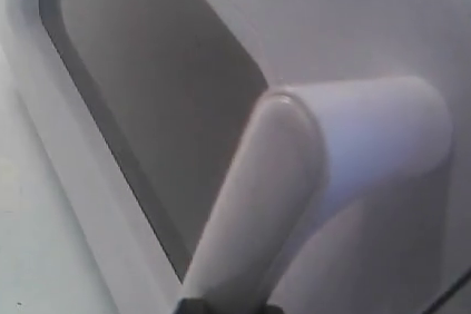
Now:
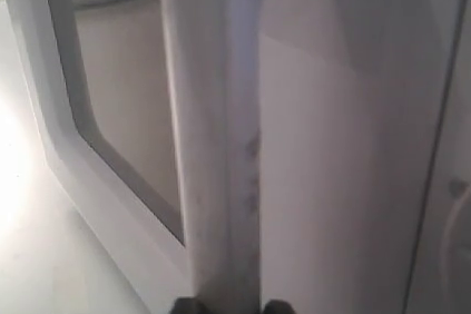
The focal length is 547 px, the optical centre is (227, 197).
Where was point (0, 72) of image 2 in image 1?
out of view
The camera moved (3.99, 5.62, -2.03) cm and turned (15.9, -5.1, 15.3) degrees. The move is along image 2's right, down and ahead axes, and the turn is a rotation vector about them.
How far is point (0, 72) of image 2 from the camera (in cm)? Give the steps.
Same point in image 1: out of view, so can't triangulate
Depth by eye ≈ 63.2 cm
